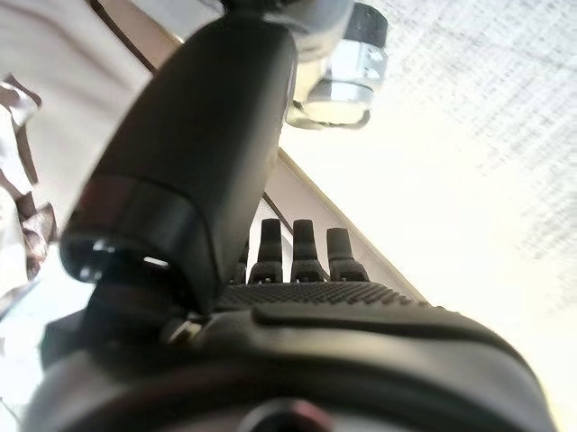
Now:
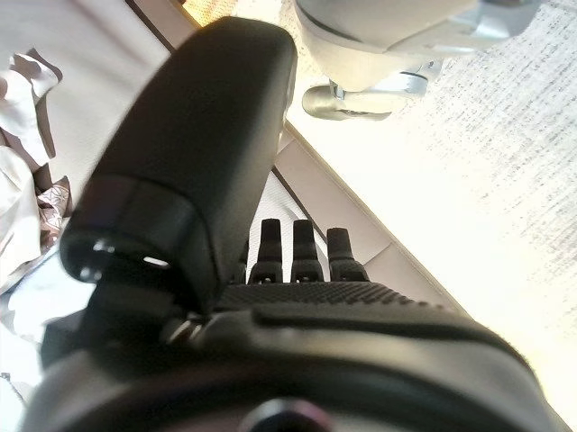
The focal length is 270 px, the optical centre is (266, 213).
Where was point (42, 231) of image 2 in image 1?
[28, 258]
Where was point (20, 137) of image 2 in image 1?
[1, 166]
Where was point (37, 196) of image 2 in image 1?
[21, 223]
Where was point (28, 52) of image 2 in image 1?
[6, 79]
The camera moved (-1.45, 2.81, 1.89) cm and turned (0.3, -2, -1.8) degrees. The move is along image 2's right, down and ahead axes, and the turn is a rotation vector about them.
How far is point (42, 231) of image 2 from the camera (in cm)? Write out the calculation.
In image 1: (28, 258)
Lens distortion: small
Without the rotation = (28, 258) rotated by (-0.3, 2, 1.8) degrees = (43, 251)
Shift in y = 251 - 231 = 20 px
Pixels from centre = 251 - 213 = 38 px
Depth = (focal length * move down - pixels from centre * move ahead) / shift = (270 * 2.81 - 38 * 1.89) / 20 = (758.7 - 71.82) / 20 = 686.88 / 20 = 34.3 cm
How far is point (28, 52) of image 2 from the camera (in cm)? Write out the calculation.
In image 1: (6, 79)
Lens distortion: small
Without the rotation = (6, 79) rotated by (-0.3, 2, 1.8) degrees = (28, 77)
Shift in y = 77 - 52 = 25 px
Pixels from centre = 77 - 213 = -136 px
Depth = (focal length * move down - pixels from centre * move ahead) / shift = (270 * 2.81 - (-136) * 1.89) / 25 = (758.7 - (-257.04)) / 25 = 1015.74 / 25 = 40.6 cm
